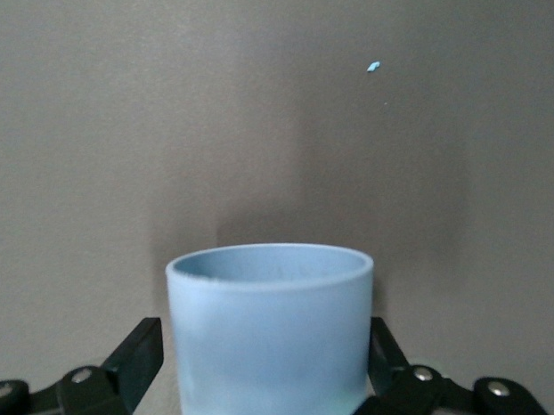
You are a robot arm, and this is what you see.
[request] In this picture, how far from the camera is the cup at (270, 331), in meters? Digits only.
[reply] 0.107
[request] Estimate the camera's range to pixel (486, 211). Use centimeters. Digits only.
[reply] 17.5
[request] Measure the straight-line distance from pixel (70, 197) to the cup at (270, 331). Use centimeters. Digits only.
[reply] 13.3
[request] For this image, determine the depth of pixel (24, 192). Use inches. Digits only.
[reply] 7.0
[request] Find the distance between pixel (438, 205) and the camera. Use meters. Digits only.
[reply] 0.176
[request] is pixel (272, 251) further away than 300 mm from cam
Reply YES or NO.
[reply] NO.
